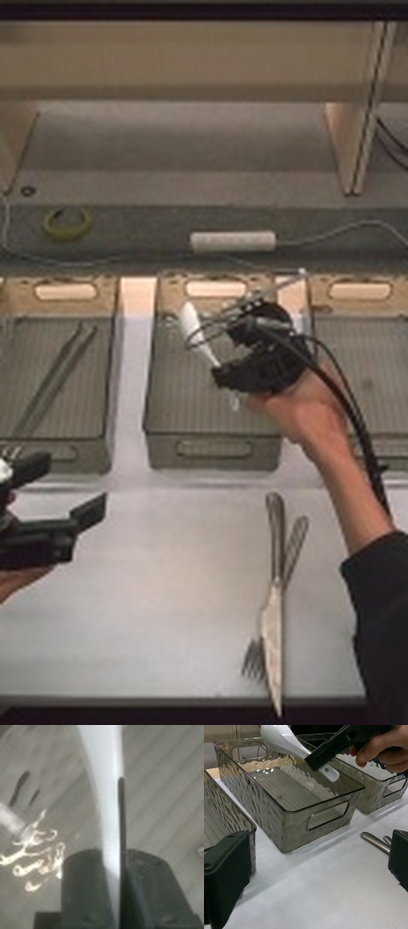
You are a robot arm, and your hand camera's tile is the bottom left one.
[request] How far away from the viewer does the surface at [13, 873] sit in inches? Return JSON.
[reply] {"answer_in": 8.5}
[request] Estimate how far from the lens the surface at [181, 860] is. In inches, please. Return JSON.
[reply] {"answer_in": 8.4}
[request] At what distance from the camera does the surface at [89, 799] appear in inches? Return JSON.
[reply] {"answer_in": 9.1}
